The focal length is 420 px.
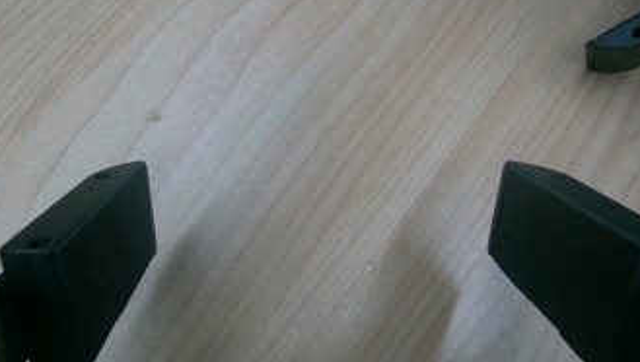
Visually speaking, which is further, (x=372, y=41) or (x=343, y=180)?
(x=372, y=41)

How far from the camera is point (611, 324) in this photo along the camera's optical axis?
0.07 metres

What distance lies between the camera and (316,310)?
0.11 metres

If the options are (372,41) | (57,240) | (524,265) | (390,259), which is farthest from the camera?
(372,41)

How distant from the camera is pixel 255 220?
0.11m

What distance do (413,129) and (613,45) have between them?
0.209 feet

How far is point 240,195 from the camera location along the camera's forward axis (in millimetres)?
116

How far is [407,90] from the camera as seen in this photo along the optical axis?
0.449ft

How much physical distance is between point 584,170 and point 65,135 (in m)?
0.15

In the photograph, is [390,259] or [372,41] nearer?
[390,259]

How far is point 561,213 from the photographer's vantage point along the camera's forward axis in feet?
0.26

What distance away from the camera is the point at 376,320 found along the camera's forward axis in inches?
4.23

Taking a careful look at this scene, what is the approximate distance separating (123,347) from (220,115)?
0.222ft

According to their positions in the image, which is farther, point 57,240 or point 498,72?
point 498,72

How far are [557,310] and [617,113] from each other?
3.75 inches

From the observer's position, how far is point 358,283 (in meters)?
0.11

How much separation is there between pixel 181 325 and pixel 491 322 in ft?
0.26

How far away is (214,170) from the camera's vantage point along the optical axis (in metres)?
0.12

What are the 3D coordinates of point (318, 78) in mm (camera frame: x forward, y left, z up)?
(134, 1, 32)

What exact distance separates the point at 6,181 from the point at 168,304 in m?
0.06

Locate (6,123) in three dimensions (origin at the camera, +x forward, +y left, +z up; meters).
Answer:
(0.115, 0.090, 0.017)

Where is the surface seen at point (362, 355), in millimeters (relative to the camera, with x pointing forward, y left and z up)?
(104, -10, -43)

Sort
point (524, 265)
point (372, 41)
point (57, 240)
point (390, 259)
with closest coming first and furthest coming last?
point (57, 240)
point (524, 265)
point (390, 259)
point (372, 41)
